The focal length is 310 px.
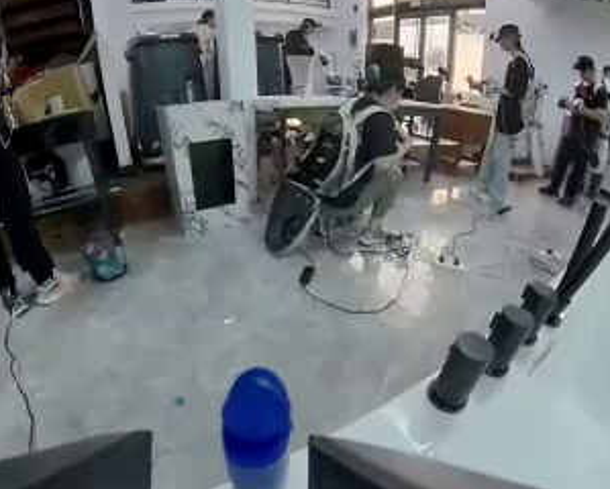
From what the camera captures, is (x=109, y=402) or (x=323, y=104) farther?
(x=323, y=104)

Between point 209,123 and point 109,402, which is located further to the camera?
point 209,123

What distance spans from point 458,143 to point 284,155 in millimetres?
2403

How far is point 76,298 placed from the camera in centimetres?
126.9

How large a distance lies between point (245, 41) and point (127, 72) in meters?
0.899

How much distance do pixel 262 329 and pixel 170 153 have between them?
49.11 inches

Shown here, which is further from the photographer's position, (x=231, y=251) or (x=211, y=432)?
(x=231, y=251)

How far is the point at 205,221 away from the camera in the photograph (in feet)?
6.401

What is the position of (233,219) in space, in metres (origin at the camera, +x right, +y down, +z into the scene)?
(-0.473, -0.179, 2.050)

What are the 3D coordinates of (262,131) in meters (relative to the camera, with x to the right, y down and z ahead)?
(-0.311, -0.895, 2.392)

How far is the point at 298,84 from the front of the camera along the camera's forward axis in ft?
9.693

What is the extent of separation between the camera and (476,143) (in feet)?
11.948

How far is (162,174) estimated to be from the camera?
7.253 feet

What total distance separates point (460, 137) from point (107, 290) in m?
3.841

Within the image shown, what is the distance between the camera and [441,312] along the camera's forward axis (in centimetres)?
141.7

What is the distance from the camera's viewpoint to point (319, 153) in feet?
5.543

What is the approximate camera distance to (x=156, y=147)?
2.230 m
